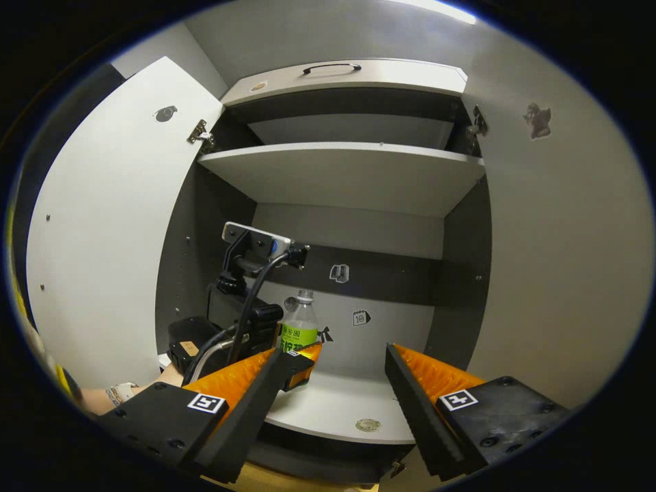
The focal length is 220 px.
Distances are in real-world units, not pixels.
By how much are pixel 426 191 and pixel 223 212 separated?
16.96 inches

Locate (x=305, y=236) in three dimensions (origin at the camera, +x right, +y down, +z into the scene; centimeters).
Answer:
(-5.6, -2.6, 53.5)

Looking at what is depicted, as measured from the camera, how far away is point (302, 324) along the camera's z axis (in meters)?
0.345

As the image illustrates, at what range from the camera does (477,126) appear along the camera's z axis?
0.656 feet

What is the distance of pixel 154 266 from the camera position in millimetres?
280

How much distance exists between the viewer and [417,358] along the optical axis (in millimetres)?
112

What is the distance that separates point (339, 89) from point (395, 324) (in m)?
0.566

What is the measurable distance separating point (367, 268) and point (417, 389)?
0.416 meters

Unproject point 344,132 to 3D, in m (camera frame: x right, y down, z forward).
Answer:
(0.039, -0.305, 0.454)

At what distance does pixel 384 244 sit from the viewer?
0.491 m

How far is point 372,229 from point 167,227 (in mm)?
432

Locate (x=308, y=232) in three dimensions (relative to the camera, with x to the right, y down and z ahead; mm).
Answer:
(-48, -37, 534)

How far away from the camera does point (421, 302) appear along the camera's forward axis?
45.0 cm

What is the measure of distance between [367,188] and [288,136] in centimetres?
28.7

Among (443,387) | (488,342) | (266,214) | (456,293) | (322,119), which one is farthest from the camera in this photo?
(266,214)

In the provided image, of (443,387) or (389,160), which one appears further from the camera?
(389,160)

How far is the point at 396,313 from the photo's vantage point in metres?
0.460

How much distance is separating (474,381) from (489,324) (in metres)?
0.121

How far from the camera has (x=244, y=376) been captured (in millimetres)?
97

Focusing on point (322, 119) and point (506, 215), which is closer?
point (506, 215)

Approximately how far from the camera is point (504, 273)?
0.154 m

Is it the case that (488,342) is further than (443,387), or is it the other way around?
(488,342)

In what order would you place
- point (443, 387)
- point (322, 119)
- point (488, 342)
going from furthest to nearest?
1. point (322, 119)
2. point (488, 342)
3. point (443, 387)
